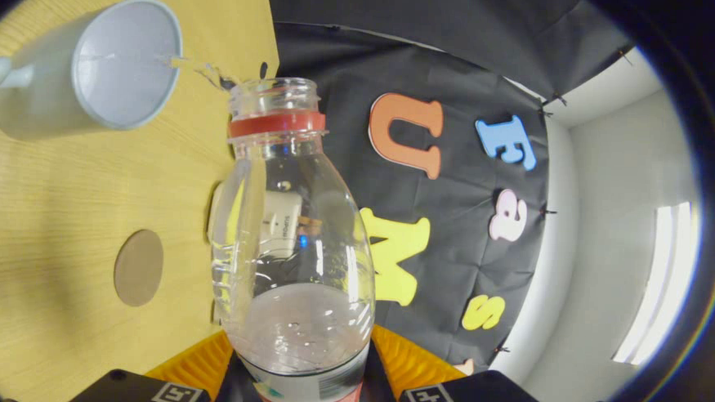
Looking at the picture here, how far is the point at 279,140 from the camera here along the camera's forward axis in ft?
0.26

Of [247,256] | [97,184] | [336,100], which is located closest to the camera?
[247,256]

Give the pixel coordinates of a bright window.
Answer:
(661, 278)

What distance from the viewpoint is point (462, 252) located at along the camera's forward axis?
3.197ft

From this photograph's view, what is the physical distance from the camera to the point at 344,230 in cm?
8.6

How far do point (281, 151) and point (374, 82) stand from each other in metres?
0.93

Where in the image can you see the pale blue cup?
[102, 69]

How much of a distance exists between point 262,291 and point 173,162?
350 mm

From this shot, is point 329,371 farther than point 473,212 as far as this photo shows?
No

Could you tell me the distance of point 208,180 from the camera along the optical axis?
45.4 cm

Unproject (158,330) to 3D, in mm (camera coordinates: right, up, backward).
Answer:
(-314, -240, -294)

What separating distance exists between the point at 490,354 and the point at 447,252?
0.82m

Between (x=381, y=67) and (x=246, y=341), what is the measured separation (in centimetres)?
103.3

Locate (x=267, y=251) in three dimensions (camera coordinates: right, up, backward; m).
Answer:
(-0.027, -0.017, -0.076)

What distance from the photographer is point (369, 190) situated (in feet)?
2.81

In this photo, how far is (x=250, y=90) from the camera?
0.250 ft

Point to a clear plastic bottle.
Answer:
(291, 245)

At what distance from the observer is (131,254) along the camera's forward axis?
0.23 metres

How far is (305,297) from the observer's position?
0.08m

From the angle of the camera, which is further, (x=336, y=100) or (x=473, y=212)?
(x=473, y=212)

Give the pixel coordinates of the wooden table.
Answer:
(45, 196)

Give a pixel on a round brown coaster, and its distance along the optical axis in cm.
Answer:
(139, 267), 24.7 cm
